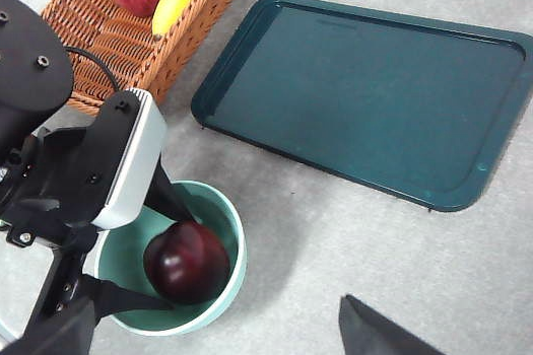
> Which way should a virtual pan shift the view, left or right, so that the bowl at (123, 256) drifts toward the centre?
Left
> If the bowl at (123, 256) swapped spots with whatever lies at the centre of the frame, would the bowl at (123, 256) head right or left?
Right
